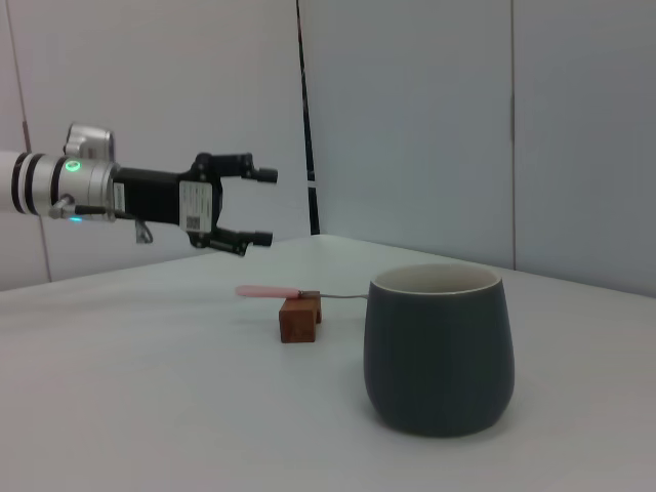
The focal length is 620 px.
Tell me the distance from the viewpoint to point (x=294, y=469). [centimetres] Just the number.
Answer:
35.5
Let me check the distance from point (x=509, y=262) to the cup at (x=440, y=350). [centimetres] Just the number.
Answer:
43.4
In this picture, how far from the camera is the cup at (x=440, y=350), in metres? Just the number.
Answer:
0.365
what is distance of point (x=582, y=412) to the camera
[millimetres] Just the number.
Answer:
405
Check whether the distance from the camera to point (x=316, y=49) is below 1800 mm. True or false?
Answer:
true
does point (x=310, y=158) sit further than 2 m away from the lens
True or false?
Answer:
false
